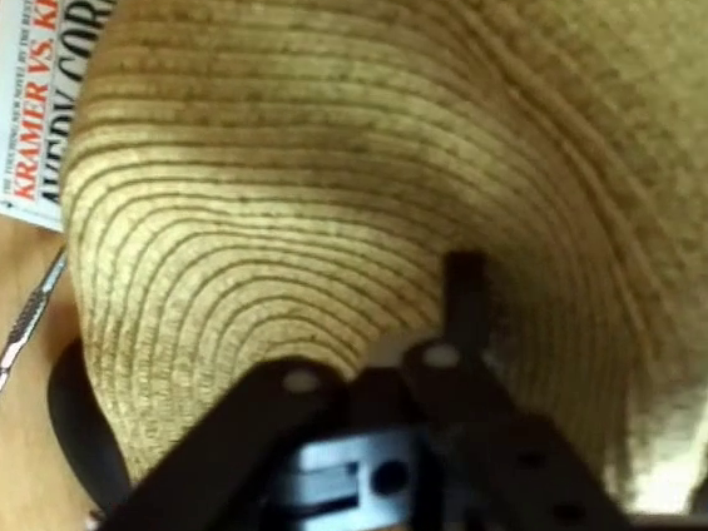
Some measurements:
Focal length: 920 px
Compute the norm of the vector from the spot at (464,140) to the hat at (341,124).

22 millimetres

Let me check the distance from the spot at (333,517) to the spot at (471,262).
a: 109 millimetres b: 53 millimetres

b

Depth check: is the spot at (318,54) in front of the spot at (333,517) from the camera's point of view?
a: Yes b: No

b

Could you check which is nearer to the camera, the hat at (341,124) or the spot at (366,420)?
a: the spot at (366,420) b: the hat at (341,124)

a

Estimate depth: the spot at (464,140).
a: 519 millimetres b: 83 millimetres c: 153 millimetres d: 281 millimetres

c

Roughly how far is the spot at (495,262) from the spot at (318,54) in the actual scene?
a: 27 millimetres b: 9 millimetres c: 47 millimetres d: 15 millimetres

c

